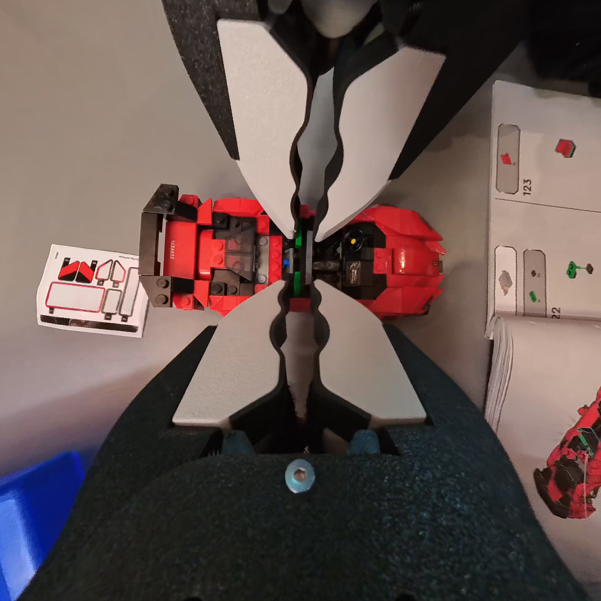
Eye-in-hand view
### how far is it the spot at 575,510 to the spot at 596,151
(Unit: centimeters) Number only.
26.1

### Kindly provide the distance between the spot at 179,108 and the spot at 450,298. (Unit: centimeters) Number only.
23.4

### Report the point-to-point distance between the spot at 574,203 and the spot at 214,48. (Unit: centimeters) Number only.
26.0

